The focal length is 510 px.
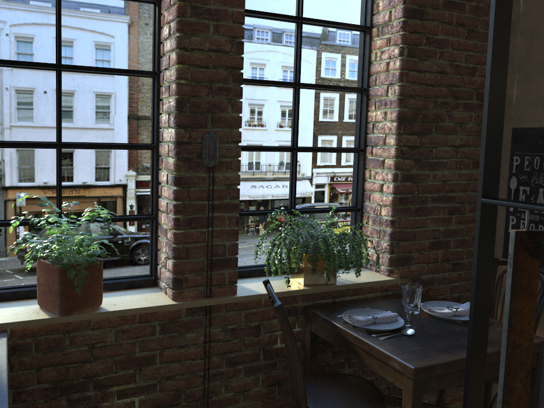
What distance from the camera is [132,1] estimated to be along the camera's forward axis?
2.26m

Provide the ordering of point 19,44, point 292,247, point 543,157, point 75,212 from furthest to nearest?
point 543,157 > point 292,247 > point 75,212 > point 19,44

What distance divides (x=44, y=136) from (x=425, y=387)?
1.86 m

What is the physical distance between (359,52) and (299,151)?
0.69 metres

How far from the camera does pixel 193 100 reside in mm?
2158

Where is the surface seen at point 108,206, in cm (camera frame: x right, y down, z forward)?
(-77, 1, 233)

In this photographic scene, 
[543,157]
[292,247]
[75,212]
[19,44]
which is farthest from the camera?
[543,157]

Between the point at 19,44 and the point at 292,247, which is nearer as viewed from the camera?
the point at 19,44

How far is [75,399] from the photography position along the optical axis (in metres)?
2.08

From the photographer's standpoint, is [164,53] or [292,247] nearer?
[164,53]

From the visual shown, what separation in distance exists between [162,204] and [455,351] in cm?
138

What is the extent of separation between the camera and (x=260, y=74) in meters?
2.62

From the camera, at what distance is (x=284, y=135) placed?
273 centimetres

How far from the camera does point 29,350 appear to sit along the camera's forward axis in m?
1.96

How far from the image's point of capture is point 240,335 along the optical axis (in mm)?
2417

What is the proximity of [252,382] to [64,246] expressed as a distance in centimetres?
114

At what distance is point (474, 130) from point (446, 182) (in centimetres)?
35

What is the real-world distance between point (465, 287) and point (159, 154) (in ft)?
6.42

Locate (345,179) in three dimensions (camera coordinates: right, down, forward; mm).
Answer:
(419, -142, 2957)

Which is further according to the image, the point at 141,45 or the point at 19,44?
the point at 141,45

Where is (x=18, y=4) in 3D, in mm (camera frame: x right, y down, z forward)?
(-1070, -841, 2036)

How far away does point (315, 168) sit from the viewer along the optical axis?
2.85 metres

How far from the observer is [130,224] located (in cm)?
239
